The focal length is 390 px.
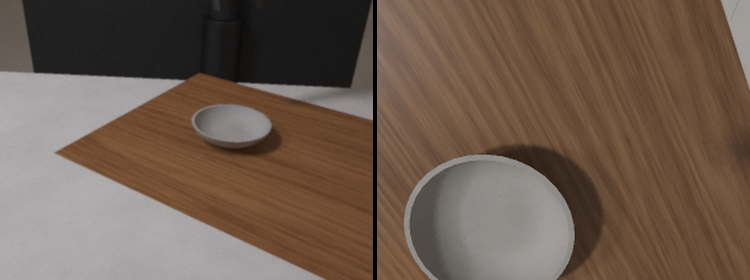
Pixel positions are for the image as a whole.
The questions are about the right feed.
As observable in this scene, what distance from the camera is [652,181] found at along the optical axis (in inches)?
8.75

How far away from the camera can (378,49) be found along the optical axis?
0.658ft

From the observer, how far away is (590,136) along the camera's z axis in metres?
0.214

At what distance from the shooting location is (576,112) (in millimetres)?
211

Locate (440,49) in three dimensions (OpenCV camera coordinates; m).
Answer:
(-0.063, -0.045, 0.201)

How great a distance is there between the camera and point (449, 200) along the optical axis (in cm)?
22.0

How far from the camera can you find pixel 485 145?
0.216 m

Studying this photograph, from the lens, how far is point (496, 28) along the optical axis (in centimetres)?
19.8

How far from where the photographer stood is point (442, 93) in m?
0.207
